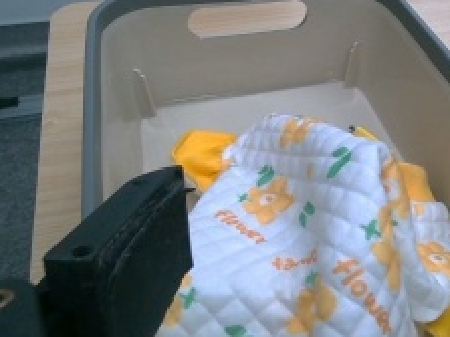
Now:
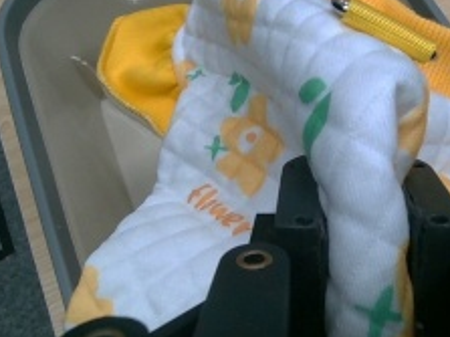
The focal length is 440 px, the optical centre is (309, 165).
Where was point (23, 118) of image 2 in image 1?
[90, 69]
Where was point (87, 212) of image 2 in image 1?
[114, 166]
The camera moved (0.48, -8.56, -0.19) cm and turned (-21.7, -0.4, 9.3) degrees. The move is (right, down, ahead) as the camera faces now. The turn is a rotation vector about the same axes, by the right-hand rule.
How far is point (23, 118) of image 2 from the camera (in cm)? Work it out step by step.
Same point in image 1: (90, 69)
Lens distortion: small
With the camera's turn undone = (90, 69) rotated by (21.7, 0.4, -9.3) degrees = (30, -84)
Disparity in y = -84 - 118 = -202 px
Pixels from centre = -84 - 165 = -249 px
Depth = (focal length * move down - pixels from centre * move ahead) / disparity = (440 * (-8.56) - (-249) * (-0.19)) / (-202) = (-3766.4 - 47.31) / (-202) = -3813.71 / (-202) = 18.9 cm
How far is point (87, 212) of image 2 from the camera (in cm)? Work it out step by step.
Same point in image 1: (114, 166)
Lens distortion: small
With the camera's turn undone = (114, 166) rotated by (21.7, 0.4, -9.3) degrees = (95, 27)
Disparity in y = 27 - 212 = -185 px
Pixels from centre = 27 - 165 = -138 px
Depth = (focal length * move down - pixels from centre * move ahead) / disparity = (440 * (-8.56) - (-138) * (-0.19)) / (-185) = (-3766.4 - 26.22) / (-185) = -3792.62 / (-185) = 20.5 cm
